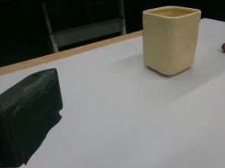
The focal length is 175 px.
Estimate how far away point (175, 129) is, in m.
0.222
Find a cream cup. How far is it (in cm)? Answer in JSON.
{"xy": [170, 40], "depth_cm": 28.6}
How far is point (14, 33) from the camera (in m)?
1.396
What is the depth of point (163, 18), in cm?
27.4
